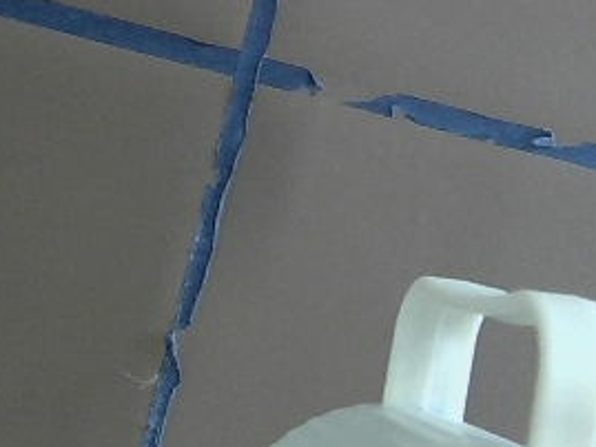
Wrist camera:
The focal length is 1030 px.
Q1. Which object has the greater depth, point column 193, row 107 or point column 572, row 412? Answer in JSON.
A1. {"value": "point column 193, row 107"}

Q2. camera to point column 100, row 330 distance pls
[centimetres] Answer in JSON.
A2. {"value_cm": 38.7}

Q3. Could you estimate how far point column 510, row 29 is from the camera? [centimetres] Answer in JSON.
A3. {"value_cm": 40.6}

